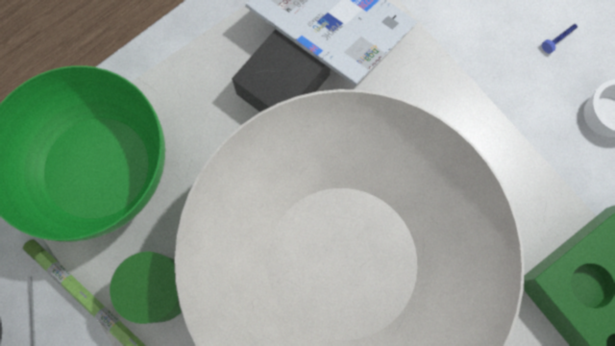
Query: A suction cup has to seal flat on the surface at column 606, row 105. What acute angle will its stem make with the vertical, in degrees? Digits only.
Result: 0
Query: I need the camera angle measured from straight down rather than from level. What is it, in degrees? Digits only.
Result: 14
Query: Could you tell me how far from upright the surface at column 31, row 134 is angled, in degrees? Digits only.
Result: 35
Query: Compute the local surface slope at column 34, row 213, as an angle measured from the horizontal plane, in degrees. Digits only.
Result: 58
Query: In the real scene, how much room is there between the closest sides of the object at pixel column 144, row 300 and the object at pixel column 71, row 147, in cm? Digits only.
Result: 2.2
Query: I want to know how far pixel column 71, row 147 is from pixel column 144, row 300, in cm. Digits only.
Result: 14.7
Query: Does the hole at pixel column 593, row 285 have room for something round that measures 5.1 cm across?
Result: No.
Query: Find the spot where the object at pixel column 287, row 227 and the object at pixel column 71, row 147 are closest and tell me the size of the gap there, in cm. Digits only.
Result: 3.9
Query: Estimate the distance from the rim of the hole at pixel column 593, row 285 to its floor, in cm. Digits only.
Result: 1.3
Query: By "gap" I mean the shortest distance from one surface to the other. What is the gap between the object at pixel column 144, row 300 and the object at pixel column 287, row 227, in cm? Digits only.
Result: 2.1
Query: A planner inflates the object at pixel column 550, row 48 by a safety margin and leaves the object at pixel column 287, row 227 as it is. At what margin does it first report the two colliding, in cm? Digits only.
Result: 15.3
